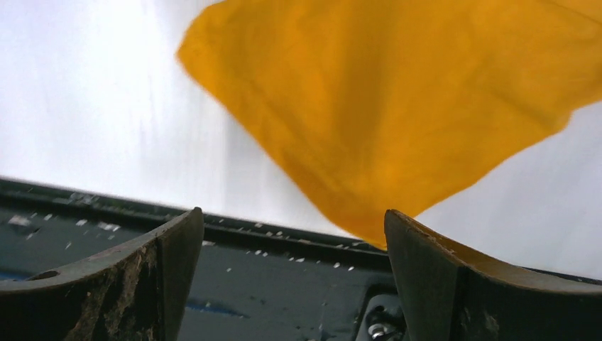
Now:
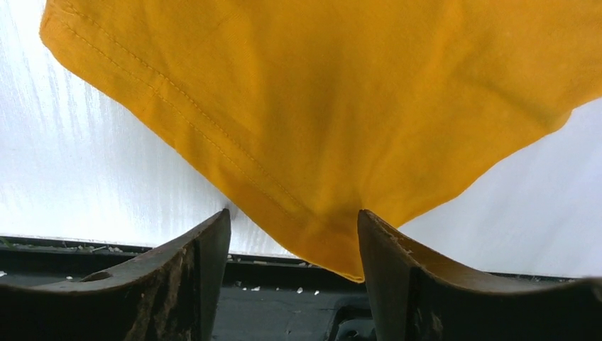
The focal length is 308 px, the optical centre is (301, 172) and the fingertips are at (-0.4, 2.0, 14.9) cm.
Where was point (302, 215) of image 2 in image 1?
[342, 195]
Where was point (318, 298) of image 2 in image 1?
[351, 274]
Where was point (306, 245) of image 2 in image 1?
[345, 220]
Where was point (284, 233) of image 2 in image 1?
[328, 208]
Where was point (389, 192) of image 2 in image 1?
[414, 179]
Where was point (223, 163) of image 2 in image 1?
[285, 147]
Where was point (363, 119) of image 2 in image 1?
[394, 118]
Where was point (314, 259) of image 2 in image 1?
[349, 234]
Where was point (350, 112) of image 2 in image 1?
[383, 112]
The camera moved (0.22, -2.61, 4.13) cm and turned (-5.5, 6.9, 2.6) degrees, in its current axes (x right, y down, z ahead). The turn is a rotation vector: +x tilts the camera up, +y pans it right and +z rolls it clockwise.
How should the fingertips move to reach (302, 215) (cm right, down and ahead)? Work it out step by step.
Match in image 1: (342, 195)
Lens distortion: small
Corrected for the turn = (342, 195) rotated by (5.5, -6.9, -2.6) degrees = (305, 164)
Shift in y = 164 − 215 = -51 px
Pixels from centre = 164 − 172 = -8 px
Depth = (focal length × move down − pixels from centre × move ahead) / shift = (308 × (-2.61) − (-8) × 4.13) / (-51) = (-803.88 − (-33.04)) / (-51) = -770.84 / (-51) = 15.1 cm
Right of the camera = (x − centre x) × depth / focal length = (302 − 301) × 15.1 / 308 = 0.0 cm
Down from the camera = (y − centre y) × depth / focal length = (215 − 172) × 15.1 / 308 = 2.1 cm
From the fingertips = (right, down, depth) − fingertips = (0.0, 2.1, 15.1) − (-0.4, 2.0, 14.9) = (0.4, 0.1, 0.2) cm
Between the fingers? yes
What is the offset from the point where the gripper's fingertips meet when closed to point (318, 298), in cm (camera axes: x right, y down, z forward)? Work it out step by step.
Match in image 1: (351, 274)
Lens distortion: small
Corrected for the turn = (351, 274) rotated by (5.5, -6.9, -2.6) degrees = (316, 240)
Shift in y = 240 − 298 = -58 px
Pixels from centre = 240 − 172 = 68 px
Depth = (focal length × move down − pixels from centre × move ahead) / shift = (308 × (-2.61) − 68 × 4.13) / (-58) = (-803.88 − 280.84) / (-58) = -1084.72 / (-58) = 18.7 cm
Right of the camera = (x − centre x) × depth / focal length = (318 − 301) × 18.7 / 308 = 1.0 cm
Down from the camera = (y − centre y) × depth / focal length = (298 − 172) × 18.7 / 308 = 7.6 cm
From the fingertips = (right, down, depth) − fingertips = (1.0, 7.6, 18.7) − (-0.4, 2.0, 14.9) = (1.4, 5.6, 3.8) cm
Between the fingers? no
